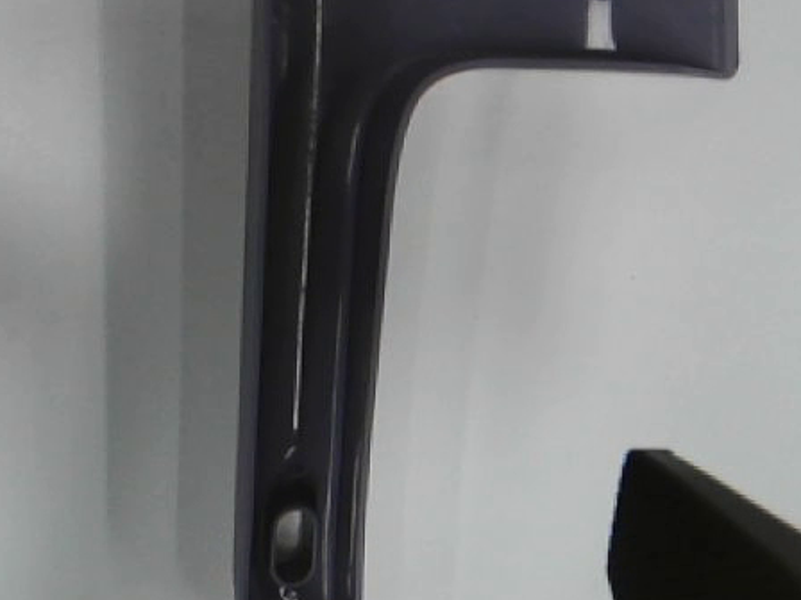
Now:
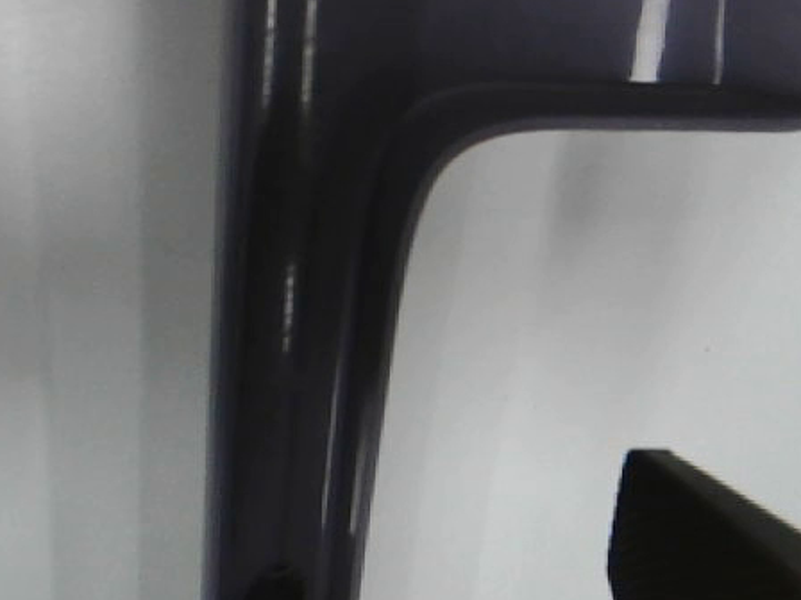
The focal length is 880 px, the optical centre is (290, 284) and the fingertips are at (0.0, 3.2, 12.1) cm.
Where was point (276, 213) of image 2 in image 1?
[290, 158]
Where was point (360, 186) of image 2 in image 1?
[356, 138]
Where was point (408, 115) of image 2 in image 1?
[387, 75]
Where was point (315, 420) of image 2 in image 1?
[319, 336]
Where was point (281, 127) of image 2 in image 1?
[296, 85]
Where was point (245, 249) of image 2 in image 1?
[264, 188]
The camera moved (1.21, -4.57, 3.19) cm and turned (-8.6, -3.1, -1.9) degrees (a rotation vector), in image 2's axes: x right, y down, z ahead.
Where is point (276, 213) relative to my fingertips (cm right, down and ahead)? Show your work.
In image 1: (290, 158)
Lens distortion: small
Corrected for the turn = (290, 158) rotated by (8.6, 3.1, 1.9) degrees = (345, 20)
Parallax in y = 20 − 213 = -193 px
Pixels from centre = 20 − 284 = -264 px
Depth = (focal length × move down − pixels from centre × move ahead) ÷ parallax = (880 × (-4.57) − (-264) × 3.19) ÷ (-193) = (-4021.6 − (-842.16)) ÷ (-193) = -3179.44 ÷ (-193) = 16.5 cm
Right of the camera = (x − centre x) × depth ÷ focal length = (276 − 290) × 16.5 ÷ 880 = -0.3 cm
Down from the camera = (y − centre y) × depth ÷ focal length = (213 − 284) × 16.5 ÷ 880 = -1.3 cm
From the fingertips = (right, down, depth) − fingertips = (-0.3, -1.3, 16.5) − (0.0, 3.2, 12.1) = (-0.3, -4.5, 4.4) cm
Between the fingers? no
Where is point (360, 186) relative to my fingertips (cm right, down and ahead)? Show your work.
In image 1: (356, 138)
Lens distortion: small
Corrected for the turn = (356, 138) rotated by (8.6, 3.1, 1.9) degrees = (415, 0)
Parallax in y = 0 − 186 = -186 px
Pixels from centre = 0 − 284 = -284 px
Depth = (focal length × move down − pixels from centre × move ahead) ÷ parallax = (880 × (-4.57) − (-284) × 3.19) ÷ (-186) = (-4021.6 − (-905.96)) ÷ (-186) = -3115.64 ÷ (-186) = 16.8 cm
Right of the camera = (x − centre x) × depth ÷ focal length = (360 − 290) × 16.8 ÷ 880 = 1.3 cm
Down from the camera = (y − centre y) × depth ÷ focal length = (186 − 284) × 16.8 ÷ 880 = -1.9 cm
From the fingertips = (right, down, depth) − fingertips = (1.3, -1.9, 16.8) − (0.0, 3.2, 12.1) = (1.3, -5.1, 4.7) cm
Between the fingers? no
